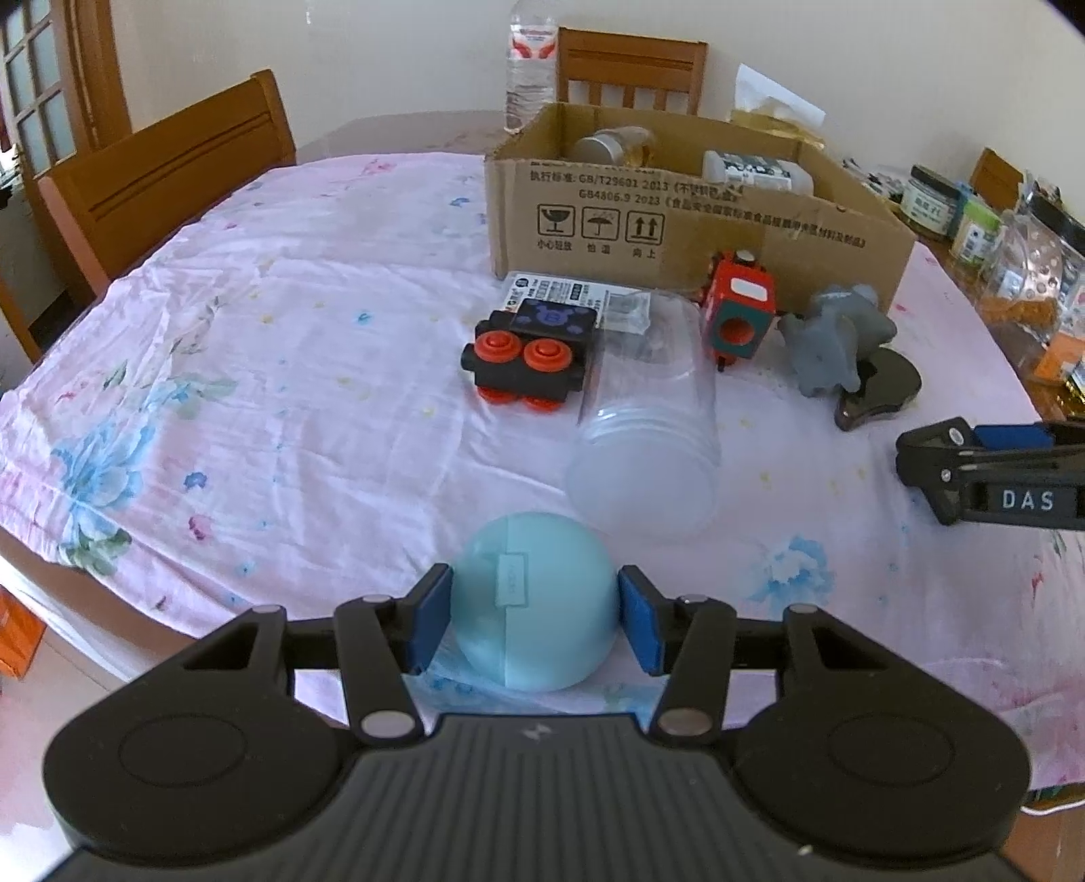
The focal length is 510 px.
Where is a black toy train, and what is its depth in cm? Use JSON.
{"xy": [529, 357], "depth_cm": 20.0}
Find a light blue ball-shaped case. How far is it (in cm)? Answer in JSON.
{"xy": [536, 598], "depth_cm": 13.2}
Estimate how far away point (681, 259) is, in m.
0.26
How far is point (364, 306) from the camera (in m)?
0.27
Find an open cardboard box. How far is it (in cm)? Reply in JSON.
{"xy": [679, 218], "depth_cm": 23.8}
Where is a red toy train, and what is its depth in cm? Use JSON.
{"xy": [736, 306], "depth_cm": 20.4}
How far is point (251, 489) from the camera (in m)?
0.19
